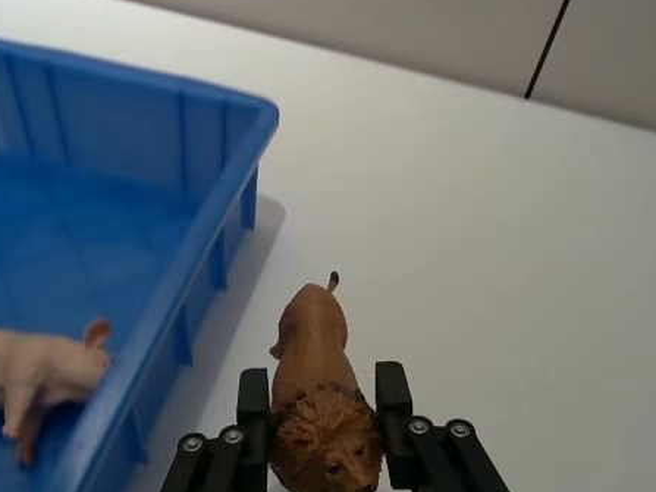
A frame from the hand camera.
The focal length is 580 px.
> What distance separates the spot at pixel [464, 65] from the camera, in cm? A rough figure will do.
Approximately 48 cm.
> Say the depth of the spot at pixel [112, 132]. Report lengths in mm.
Somewhere near 313 mm.
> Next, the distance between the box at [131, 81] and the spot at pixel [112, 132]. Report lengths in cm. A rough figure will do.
About 4 cm.
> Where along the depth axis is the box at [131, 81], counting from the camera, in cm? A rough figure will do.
It's roughly 29 cm from the lens.
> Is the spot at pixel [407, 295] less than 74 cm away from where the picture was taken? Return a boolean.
True
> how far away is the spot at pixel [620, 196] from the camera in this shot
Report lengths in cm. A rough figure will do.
Somewhere near 40 cm.
